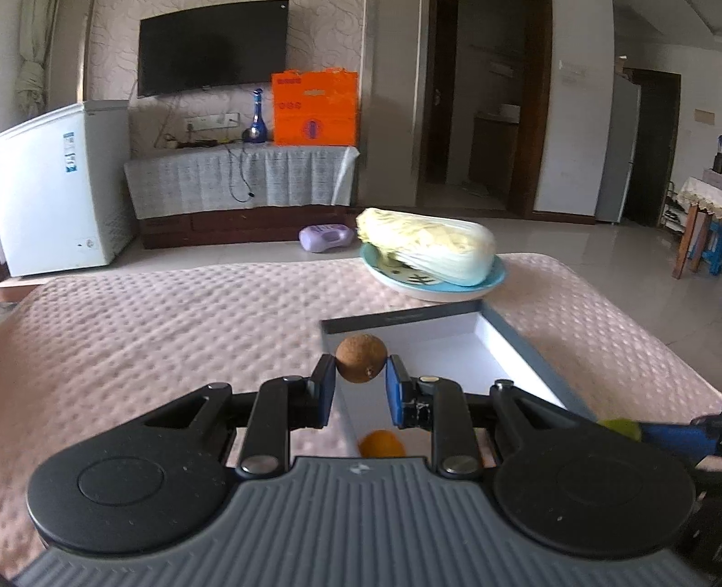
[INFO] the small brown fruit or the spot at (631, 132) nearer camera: the small brown fruit
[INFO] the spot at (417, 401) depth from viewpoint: 109 millimeters
